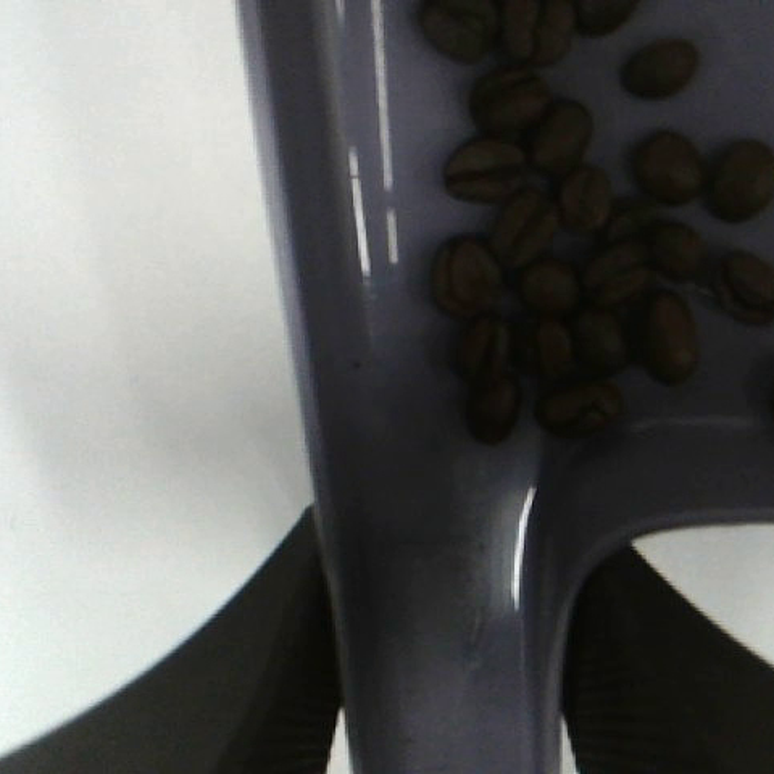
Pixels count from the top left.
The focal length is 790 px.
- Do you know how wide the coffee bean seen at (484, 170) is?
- 10 mm or so.
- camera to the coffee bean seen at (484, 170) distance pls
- Looks like 101 mm.
